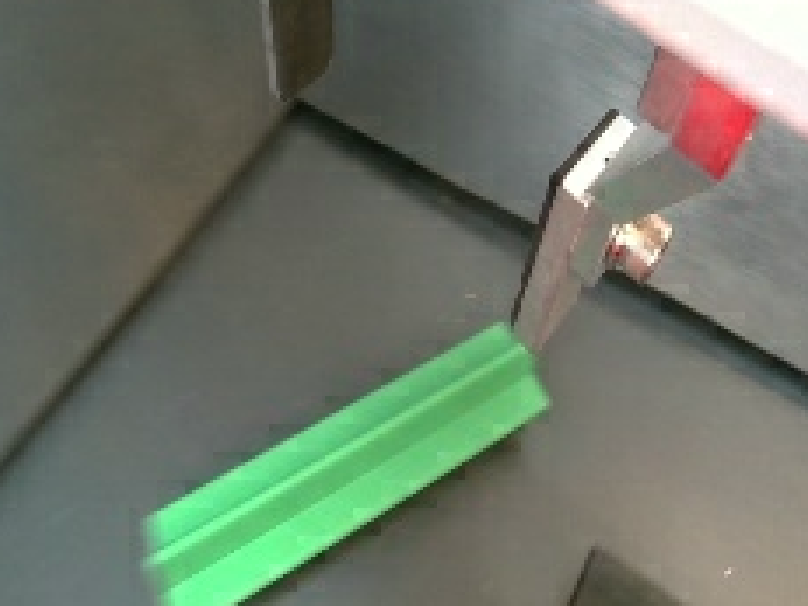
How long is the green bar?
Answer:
Maybe 15.3 centimeters.
